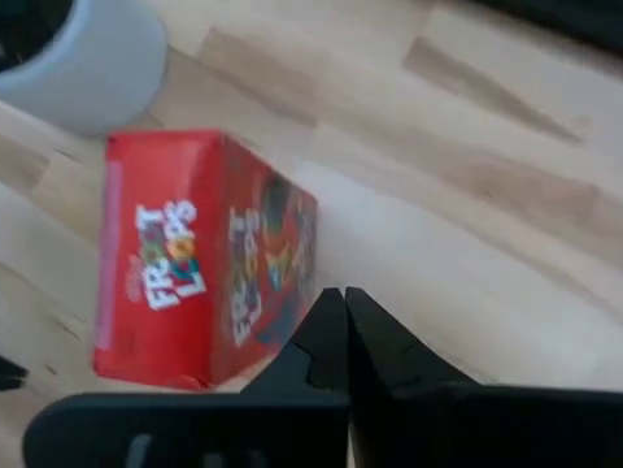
### Range to the surface at x=570, y=60 in mm?
approximately 223 mm

### Range to the surface at x=236, y=267 in mm?
approximately 132 mm

### Range to the surface at x=255, y=315 in mm?
approximately 146 mm

### Range to the surface at x=194, y=234 in mm?
approximately 115 mm

### Range to the surface at x=24, y=412 in mm?
approximately 255 mm

